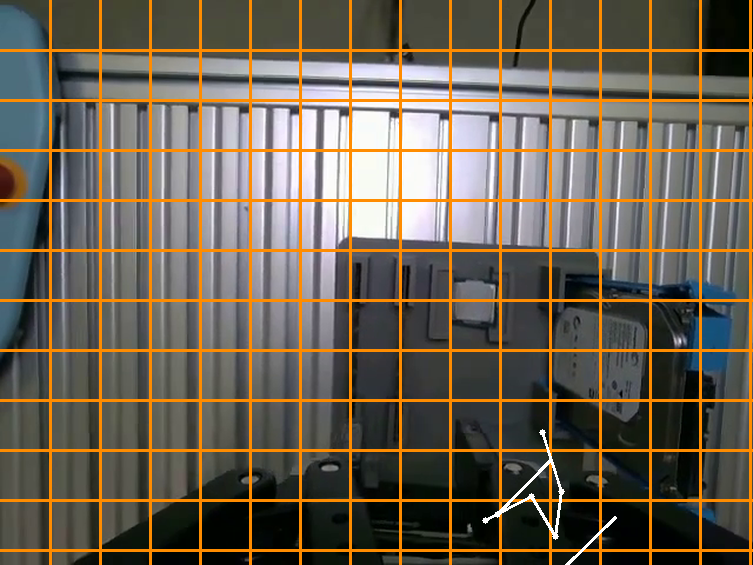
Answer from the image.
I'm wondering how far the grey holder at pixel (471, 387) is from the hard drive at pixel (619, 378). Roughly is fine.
123 mm
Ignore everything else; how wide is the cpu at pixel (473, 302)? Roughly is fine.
31 mm
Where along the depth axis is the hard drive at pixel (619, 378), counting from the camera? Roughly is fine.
270 mm
